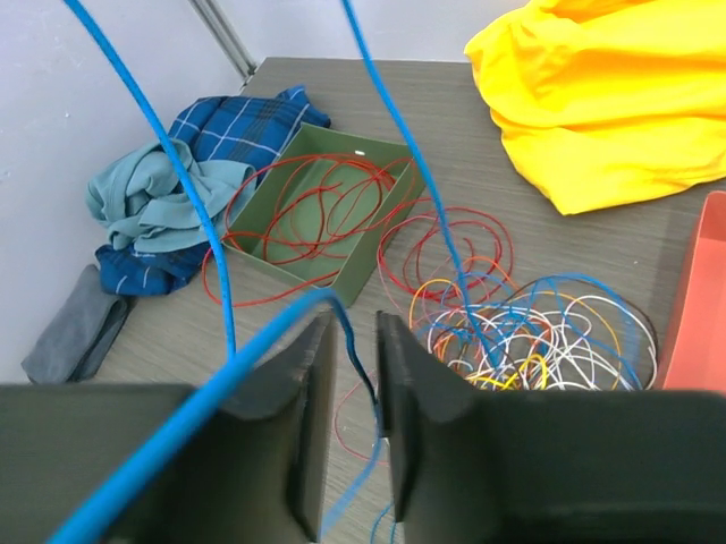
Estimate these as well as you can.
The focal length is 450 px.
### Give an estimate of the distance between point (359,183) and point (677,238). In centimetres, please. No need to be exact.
~37 cm

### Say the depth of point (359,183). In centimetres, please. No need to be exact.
Looks like 60 cm.

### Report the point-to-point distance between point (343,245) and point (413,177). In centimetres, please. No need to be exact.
Looks like 12 cm.

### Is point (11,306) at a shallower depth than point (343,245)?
No.

